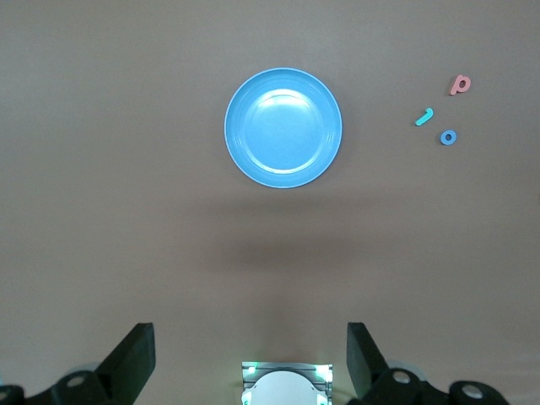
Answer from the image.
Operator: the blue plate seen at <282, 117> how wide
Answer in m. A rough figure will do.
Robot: It's about 0.20 m across.
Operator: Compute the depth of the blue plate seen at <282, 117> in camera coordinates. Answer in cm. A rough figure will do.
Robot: The depth is 56 cm.
